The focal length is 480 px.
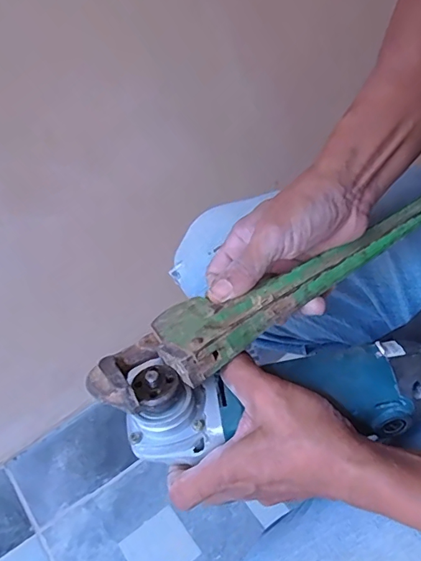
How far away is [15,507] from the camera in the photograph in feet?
2.29

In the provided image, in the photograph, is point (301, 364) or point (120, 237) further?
point (120, 237)

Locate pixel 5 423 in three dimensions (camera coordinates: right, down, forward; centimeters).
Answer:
(-29.7, 21.2, 70.9)

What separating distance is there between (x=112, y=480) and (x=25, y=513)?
0.430 ft

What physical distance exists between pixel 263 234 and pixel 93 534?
0.55m

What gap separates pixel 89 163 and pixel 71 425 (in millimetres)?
410

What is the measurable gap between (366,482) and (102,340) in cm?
58.5

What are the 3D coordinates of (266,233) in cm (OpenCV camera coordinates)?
(3.8, -3.0, 32.3)

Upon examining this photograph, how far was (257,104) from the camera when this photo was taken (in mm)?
715

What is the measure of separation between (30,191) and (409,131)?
17.10 inches

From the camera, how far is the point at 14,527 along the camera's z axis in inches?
26.72

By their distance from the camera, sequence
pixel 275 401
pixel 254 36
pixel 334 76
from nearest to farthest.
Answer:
pixel 275 401 → pixel 254 36 → pixel 334 76

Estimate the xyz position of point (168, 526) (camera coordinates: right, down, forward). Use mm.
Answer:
(-60, 346, 640)

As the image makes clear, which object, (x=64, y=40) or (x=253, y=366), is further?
(x=64, y=40)

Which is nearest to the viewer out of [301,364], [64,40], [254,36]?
[301,364]

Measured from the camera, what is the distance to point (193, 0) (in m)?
0.60

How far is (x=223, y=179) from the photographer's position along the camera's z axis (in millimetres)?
746

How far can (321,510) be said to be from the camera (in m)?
0.29

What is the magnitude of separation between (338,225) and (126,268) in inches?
18.14

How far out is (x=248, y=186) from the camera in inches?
30.07

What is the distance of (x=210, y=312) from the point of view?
327mm

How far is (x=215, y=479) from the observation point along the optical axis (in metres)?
0.28

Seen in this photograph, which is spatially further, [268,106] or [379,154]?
[268,106]
